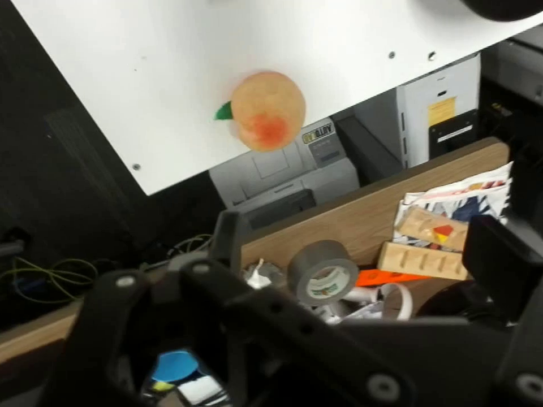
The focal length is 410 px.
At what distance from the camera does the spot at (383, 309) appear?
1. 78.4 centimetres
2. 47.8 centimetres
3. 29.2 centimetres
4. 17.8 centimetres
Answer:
1
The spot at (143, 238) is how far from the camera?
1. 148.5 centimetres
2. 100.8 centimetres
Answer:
1
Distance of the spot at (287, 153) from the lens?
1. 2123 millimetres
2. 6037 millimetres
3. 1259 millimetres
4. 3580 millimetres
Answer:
3
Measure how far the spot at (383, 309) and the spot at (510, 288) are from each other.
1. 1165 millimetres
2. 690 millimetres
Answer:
2
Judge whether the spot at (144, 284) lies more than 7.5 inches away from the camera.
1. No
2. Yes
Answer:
1
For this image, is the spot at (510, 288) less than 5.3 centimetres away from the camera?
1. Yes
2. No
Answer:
2
